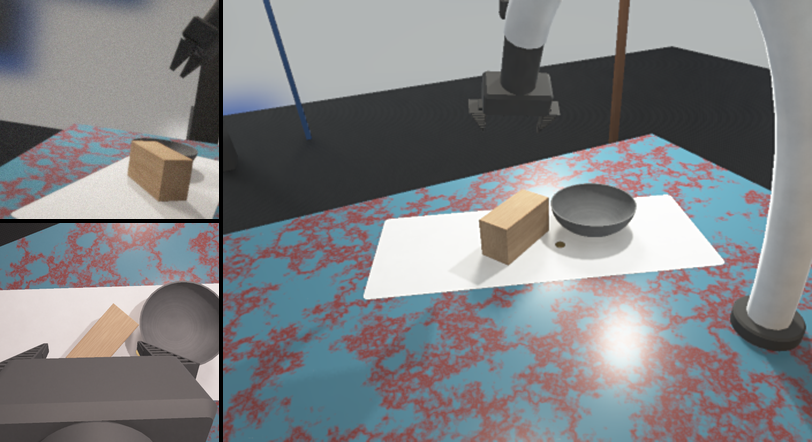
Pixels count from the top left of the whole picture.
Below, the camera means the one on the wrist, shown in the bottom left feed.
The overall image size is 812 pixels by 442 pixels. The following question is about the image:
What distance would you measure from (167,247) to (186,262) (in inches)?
2.07

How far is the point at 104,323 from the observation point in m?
0.305

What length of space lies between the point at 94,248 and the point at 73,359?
372 millimetres

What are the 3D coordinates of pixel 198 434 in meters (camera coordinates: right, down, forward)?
(0.033, 0.039, 0.069)

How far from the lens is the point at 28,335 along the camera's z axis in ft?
1.245

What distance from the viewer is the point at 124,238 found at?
398 millimetres

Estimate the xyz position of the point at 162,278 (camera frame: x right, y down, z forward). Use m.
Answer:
(0.113, -0.119, 0.390)

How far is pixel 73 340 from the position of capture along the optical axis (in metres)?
0.378

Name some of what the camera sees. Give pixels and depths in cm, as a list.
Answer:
- bowl (185, 320): 37.6 cm
- block (105, 335): 30.4 cm

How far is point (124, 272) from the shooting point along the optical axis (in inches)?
15.40

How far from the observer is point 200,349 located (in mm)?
355

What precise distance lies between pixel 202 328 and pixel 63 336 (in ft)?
0.955

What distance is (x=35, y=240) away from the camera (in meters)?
0.399

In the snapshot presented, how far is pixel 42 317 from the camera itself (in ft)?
1.256
